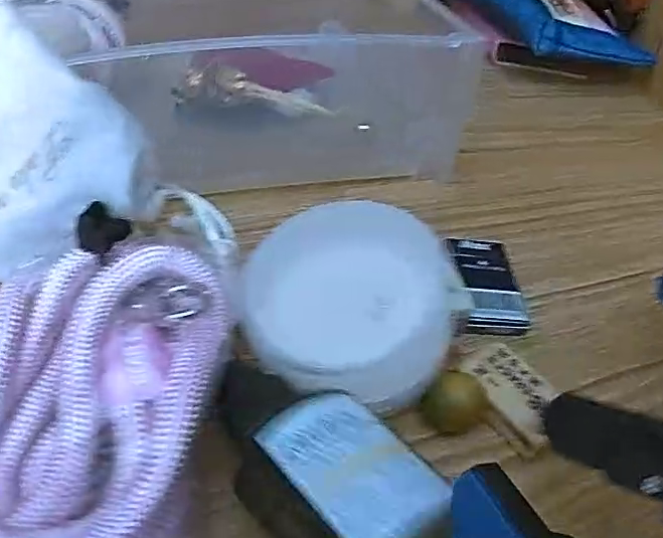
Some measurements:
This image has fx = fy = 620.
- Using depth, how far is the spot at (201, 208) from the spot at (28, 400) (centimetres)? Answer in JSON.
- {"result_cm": 8.8}
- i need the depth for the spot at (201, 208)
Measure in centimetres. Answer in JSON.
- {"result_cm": 20.9}
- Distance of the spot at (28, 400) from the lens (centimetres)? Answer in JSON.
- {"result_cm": 15.6}
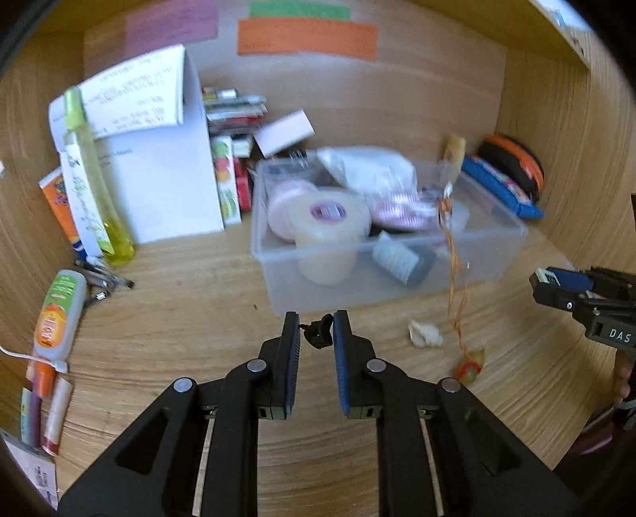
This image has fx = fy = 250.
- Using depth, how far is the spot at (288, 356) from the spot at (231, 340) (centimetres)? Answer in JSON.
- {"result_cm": 11.2}
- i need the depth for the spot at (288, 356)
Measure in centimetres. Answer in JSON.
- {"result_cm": 8.2}
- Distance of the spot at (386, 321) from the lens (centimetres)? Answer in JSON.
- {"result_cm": 19.4}
